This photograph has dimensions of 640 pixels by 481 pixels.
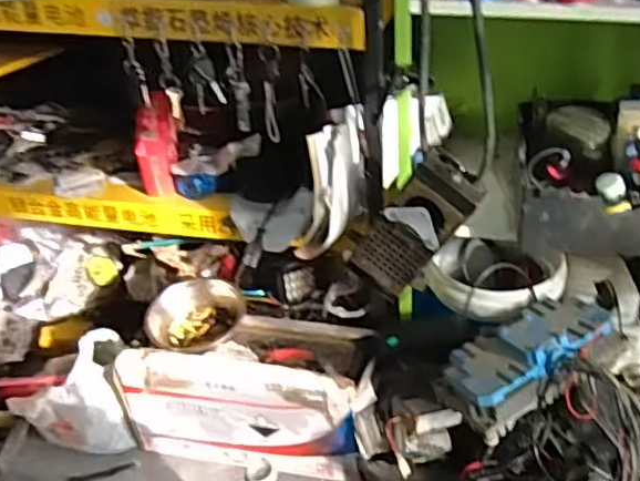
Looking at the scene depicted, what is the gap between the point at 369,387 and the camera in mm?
1101

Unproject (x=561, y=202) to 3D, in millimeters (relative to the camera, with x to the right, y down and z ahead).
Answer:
(363, -57, 969)

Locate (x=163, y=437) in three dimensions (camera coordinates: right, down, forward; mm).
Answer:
(-284, 365, 1289)

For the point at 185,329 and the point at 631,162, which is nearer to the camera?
the point at 631,162

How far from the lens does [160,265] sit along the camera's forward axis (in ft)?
4.612

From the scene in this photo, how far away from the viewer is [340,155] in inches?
40.38

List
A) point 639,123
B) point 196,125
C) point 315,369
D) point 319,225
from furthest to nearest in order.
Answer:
point 196,125, point 315,369, point 319,225, point 639,123

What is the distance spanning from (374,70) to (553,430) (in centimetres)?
62.1

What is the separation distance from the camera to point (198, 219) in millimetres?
1255

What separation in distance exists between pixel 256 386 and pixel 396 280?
0.973ft

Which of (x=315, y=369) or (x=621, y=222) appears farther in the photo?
(x=315, y=369)

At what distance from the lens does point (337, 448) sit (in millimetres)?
1173

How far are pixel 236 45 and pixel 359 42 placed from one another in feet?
0.614

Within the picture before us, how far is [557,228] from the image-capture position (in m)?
0.997

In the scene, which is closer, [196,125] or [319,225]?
[319,225]

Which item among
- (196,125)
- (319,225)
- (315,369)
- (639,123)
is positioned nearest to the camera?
(639,123)

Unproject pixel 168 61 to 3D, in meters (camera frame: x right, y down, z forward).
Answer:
(-0.228, -0.275, 1.087)

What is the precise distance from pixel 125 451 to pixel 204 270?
37.8 centimetres

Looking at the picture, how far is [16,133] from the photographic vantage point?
148.0cm

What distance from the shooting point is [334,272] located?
1275 millimetres

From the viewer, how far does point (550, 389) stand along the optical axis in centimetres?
96.9

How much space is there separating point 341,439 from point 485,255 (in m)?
0.481

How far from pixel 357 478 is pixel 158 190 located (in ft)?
2.055
